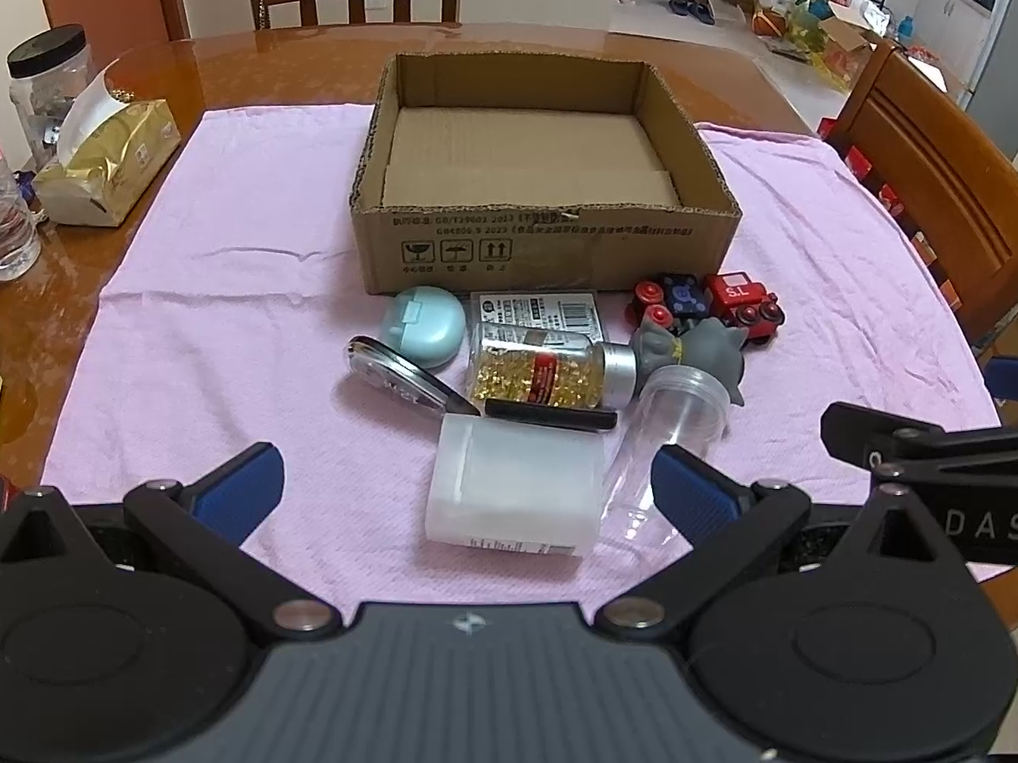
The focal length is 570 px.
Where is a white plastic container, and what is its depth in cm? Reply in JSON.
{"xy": [510, 487], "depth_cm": 25.3}
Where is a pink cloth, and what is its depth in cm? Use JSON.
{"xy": [232, 306], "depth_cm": 36.9}
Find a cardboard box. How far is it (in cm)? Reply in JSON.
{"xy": [506, 169], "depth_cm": 44.8}
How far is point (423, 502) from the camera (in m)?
0.288
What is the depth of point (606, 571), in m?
0.265
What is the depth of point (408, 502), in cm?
28.8
